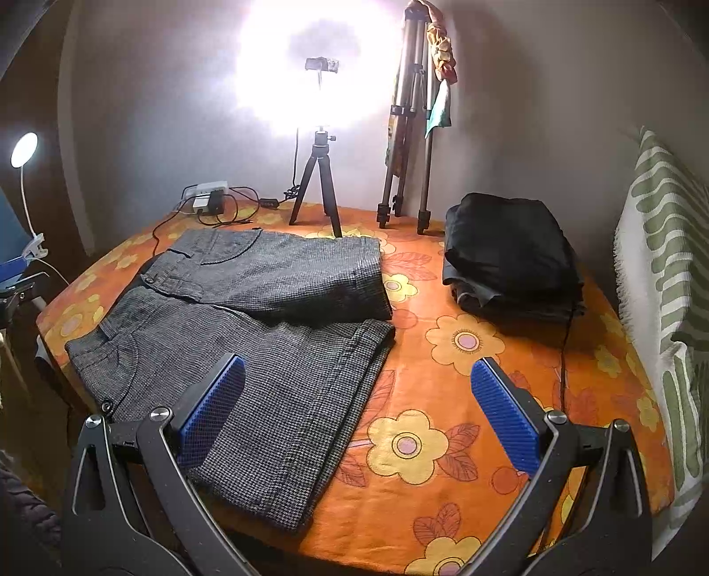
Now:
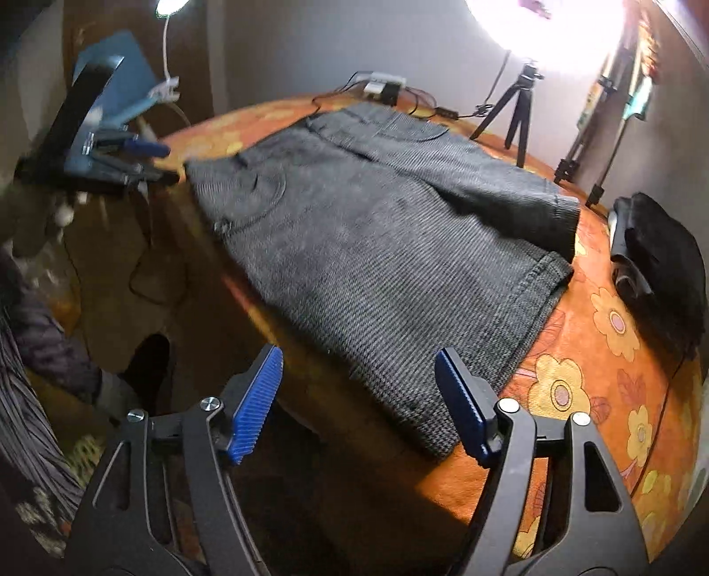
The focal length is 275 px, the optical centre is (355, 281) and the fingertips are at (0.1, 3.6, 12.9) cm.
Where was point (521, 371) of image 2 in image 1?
[354, 444]
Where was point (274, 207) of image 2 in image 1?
[134, 376]
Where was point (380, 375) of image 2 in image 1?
[229, 488]
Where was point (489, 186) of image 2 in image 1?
[292, 287]
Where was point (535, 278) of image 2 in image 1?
[349, 356]
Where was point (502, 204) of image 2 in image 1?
[304, 301]
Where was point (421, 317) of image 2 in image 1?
[250, 436]
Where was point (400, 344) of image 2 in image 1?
[239, 462]
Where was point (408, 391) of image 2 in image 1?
[251, 493]
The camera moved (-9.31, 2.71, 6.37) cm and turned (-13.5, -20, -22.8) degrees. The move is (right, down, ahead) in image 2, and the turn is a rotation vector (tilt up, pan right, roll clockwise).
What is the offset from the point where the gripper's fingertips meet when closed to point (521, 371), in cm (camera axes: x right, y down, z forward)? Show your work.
Same point in image 1: (354, 444)
Lens distortion: too large to triangulate
Depth by eye: about 16.7 cm
Right of the camera: about 12.3 cm
Down from the camera: about 6.7 cm
Offset = (right, down, depth) - fingertips = (12.3, 6.7, 16.7) - (0.1, 3.6, 12.9) = (12.2, 3.1, 3.8) cm
Between the fingers? no
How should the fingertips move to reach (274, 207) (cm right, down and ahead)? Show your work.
Same point in image 1: (134, 376)
Lens distortion: too large to triangulate
Depth by eye: about 23.9 cm
Right of the camera: about -7.4 cm
Down from the camera: about -6.9 cm
Offset = (right, down, depth) - fingertips = (-7.4, -6.9, 23.9) - (0.1, 3.6, 12.9) = (-7.5, -10.5, 11.0) cm
Between the fingers? no
